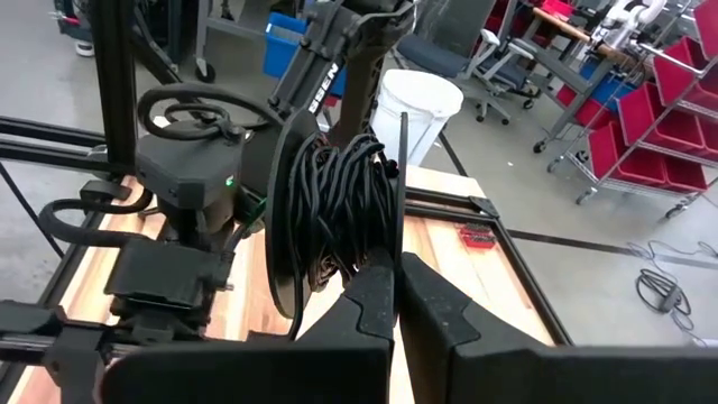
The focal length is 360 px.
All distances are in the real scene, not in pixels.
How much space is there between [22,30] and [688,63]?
410.7 centimetres

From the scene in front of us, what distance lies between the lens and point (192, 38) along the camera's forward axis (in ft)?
7.97

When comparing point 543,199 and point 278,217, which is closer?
point 278,217

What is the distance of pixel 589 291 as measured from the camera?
2127mm

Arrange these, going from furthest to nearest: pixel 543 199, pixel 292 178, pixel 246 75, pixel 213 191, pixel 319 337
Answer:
pixel 543 199 → pixel 246 75 → pixel 213 191 → pixel 292 178 → pixel 319 337

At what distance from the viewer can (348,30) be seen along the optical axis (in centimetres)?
33.9

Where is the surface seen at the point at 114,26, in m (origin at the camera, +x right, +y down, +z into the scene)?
(-0.299, -0.216, 0.437)

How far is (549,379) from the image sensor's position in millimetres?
36

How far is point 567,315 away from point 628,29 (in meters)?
2.36

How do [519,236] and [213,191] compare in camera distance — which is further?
[519,236]

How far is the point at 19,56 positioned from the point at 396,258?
2700mm

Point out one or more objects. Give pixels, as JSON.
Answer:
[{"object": "coiled cord", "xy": [338, 213]}]

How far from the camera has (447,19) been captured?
2836 millimetres

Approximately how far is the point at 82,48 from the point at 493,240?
2545mm

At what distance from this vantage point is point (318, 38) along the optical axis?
32.9 cm

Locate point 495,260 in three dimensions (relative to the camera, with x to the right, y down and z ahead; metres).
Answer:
(0.273, 0.116, 0.735)

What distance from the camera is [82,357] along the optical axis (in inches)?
8.20

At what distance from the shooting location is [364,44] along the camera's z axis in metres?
0.39
